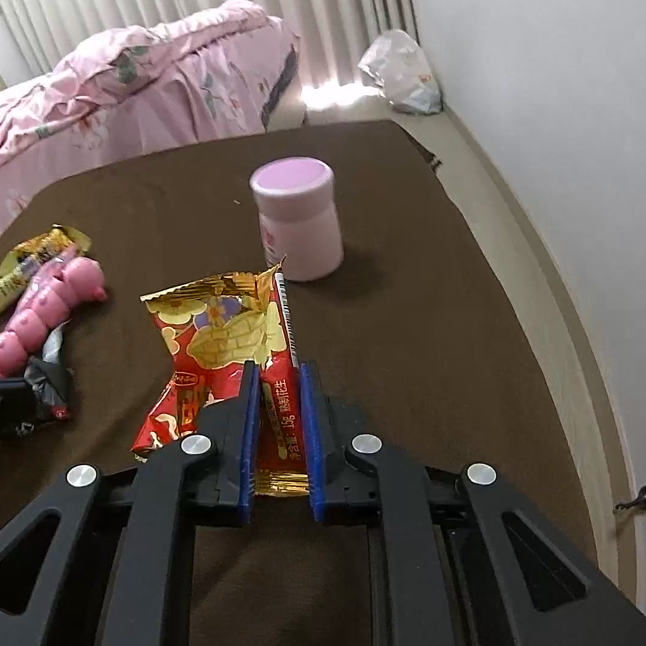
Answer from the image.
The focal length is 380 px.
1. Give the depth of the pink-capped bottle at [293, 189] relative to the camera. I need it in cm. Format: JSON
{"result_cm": 20.8}
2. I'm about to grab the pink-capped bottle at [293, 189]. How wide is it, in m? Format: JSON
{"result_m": 0.047}
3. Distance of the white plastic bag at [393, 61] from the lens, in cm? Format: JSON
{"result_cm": 150.7}
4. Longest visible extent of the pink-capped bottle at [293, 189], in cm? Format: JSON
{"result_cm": 8.1}
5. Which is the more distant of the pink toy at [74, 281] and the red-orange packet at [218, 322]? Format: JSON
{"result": "pink toy"}
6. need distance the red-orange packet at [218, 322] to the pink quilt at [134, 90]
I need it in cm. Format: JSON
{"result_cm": 56.1}
